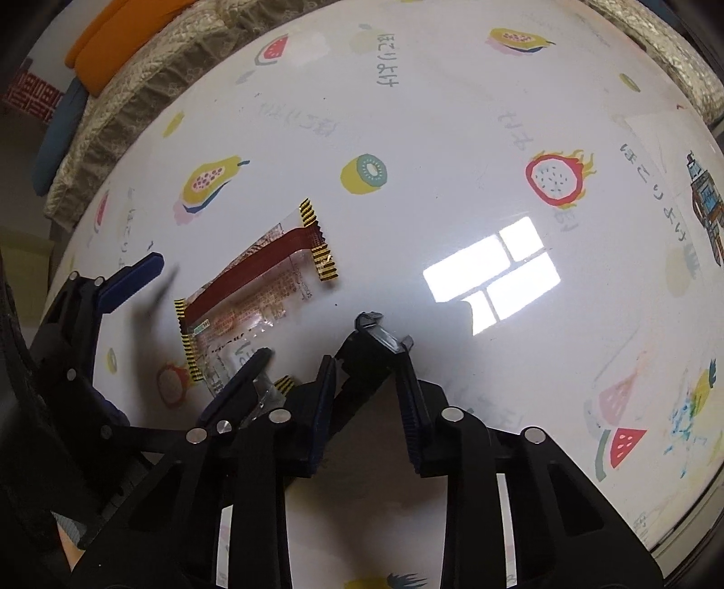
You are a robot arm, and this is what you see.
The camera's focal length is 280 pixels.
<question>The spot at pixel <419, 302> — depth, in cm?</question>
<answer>13.1</answer>
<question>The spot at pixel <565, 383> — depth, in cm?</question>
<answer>11.0</answer>
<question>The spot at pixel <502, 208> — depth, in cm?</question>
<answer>12.6</answer>
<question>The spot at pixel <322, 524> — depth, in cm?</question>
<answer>12.7</answer>
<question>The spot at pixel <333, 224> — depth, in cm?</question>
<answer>14.5</answer>
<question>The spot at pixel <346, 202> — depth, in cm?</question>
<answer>14.5</answer>
